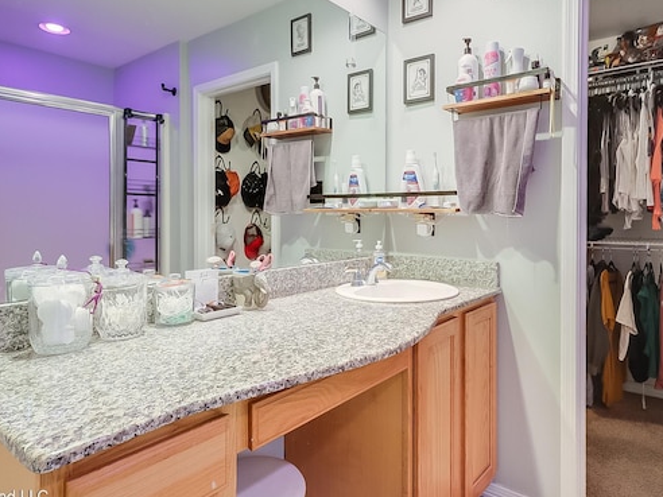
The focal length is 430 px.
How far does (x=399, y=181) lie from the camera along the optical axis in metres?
2.14

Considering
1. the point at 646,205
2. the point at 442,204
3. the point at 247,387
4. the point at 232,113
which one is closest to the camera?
the point at 247,387

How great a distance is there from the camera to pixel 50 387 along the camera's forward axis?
0.85m

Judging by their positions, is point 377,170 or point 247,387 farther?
point 377,170

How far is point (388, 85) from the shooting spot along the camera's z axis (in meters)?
2.17

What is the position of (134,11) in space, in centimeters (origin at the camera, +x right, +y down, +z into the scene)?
(-59, -71, 131)

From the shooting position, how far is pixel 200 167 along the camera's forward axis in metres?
1.51

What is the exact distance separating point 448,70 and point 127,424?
188cm

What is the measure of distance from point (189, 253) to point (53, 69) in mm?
630

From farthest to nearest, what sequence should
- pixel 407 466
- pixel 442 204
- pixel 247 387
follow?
1. pixel 442 204
2. pixel 407 466
3. pixel 247 387

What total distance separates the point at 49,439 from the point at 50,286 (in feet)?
1.74

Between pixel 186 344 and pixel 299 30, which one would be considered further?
pixel 299 30

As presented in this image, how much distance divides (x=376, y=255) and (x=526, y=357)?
0.77 meters

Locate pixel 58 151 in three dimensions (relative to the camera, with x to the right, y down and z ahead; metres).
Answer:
(-0.72, -0.26, 1.20)

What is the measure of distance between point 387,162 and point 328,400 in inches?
56.1

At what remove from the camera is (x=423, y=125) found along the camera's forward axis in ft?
6.71

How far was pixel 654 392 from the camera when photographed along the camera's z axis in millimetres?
2871

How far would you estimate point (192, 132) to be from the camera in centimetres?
147

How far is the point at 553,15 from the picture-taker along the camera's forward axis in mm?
1632

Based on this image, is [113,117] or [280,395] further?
[113,117]

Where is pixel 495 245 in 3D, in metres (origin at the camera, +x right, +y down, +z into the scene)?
(0.72, -0.01, 1.85)

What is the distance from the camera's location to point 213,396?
2.57 ft

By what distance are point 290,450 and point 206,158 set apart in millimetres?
1117
